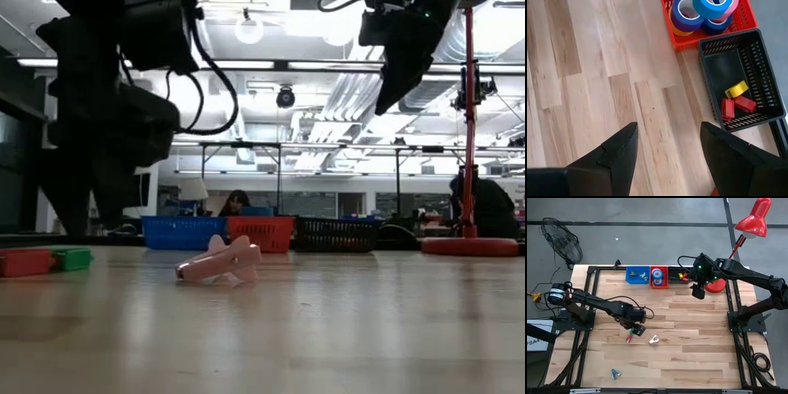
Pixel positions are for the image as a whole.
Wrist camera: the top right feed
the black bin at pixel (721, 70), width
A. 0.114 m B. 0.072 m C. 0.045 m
A.
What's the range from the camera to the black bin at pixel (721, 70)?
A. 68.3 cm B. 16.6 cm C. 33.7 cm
C.
